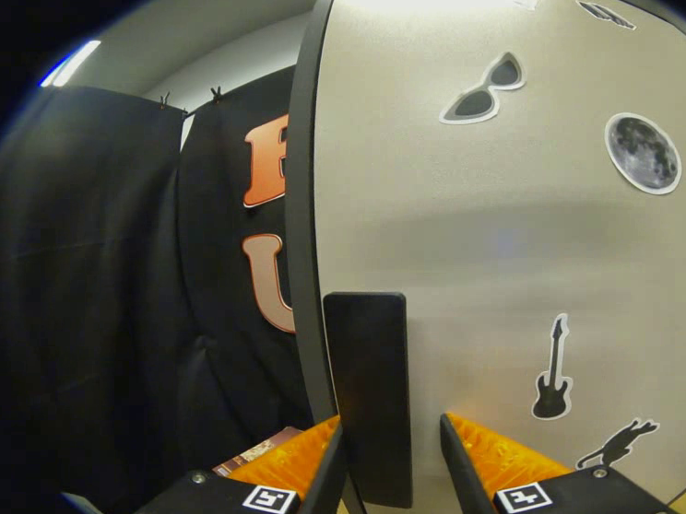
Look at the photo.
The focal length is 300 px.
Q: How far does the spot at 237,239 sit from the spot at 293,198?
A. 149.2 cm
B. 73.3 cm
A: B.
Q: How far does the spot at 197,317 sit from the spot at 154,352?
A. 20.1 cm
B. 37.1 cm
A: A.
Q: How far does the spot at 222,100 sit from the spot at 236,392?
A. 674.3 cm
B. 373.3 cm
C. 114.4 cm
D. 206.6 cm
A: C.
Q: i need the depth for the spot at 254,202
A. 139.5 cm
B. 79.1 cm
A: B.
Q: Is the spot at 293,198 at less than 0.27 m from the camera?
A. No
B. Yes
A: B.
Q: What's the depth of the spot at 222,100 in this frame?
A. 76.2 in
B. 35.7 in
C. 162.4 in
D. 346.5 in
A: B.
